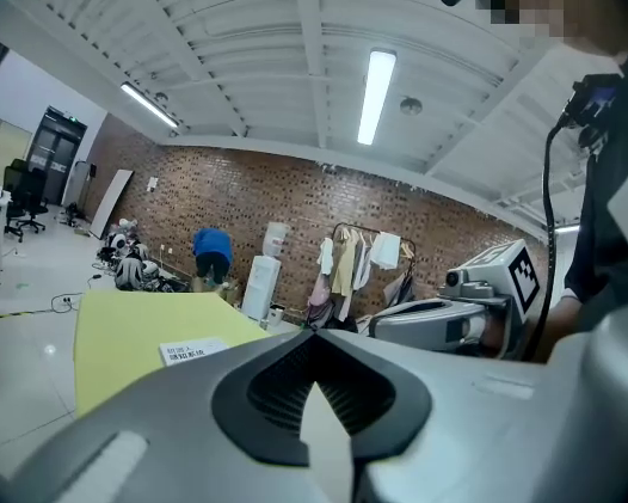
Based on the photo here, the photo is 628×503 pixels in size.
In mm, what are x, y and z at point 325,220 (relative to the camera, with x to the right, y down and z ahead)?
(165, -446, 2557)

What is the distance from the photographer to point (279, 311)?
7.674ft

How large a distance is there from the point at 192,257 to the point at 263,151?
7.081ft

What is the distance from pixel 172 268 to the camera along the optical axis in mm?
2722

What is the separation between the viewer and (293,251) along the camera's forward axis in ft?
8.461

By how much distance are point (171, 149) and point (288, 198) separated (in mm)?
2996

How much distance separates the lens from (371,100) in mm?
1244

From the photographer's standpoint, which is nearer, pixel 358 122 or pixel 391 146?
pixel 358 122

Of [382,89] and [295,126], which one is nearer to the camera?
[382,89]

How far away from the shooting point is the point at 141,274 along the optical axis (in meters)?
1.724

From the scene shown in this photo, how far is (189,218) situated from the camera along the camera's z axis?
274.3 cm

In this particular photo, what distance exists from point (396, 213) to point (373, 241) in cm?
75.3

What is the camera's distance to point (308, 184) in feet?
8.521

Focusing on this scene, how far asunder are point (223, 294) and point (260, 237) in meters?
0.982

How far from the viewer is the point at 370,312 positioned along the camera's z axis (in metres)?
2.452

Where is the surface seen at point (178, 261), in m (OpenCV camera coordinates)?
(-2.386, 0.188, 2.724)

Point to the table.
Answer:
(118, 330)

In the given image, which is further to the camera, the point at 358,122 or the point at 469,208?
the point at 469,208

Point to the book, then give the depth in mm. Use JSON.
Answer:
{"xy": [195, 350], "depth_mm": 402}
